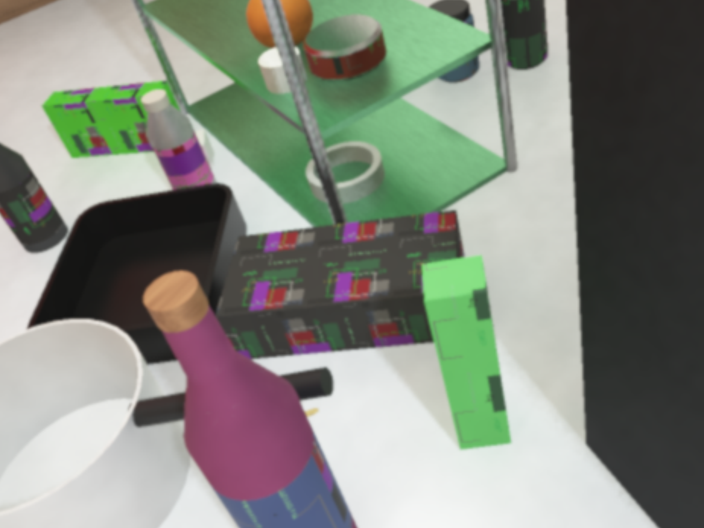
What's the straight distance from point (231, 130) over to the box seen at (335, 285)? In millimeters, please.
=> 460
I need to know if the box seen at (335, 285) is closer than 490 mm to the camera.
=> No.
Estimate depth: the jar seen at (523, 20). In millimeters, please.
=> 1031
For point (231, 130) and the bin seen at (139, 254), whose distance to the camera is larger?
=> point (231, 130)
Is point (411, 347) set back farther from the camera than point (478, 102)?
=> No.
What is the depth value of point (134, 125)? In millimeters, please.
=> 1121
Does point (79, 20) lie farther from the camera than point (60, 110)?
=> Yes.
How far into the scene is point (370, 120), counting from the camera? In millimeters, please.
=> 1063
